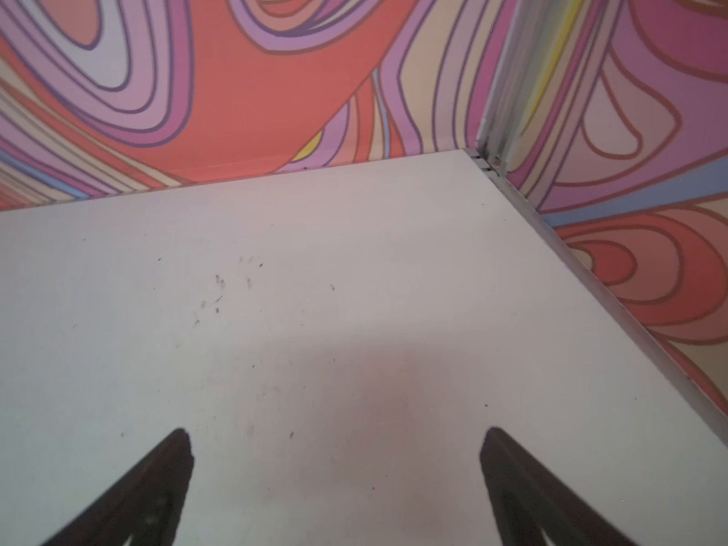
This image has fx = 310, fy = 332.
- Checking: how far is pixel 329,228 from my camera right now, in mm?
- About 304 mm.
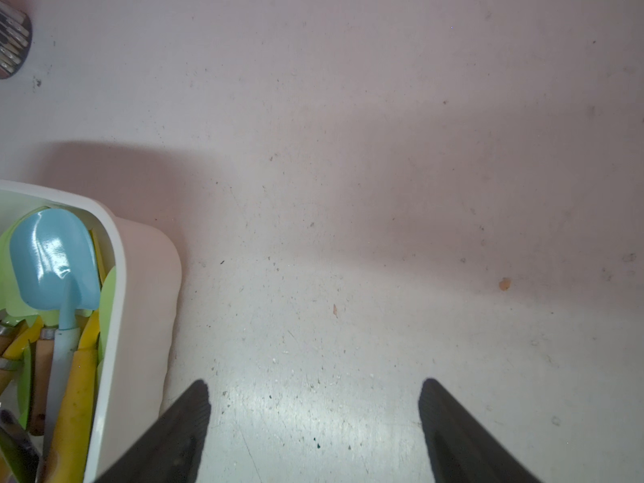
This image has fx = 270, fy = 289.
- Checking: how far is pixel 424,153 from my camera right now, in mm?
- About 193 mm.
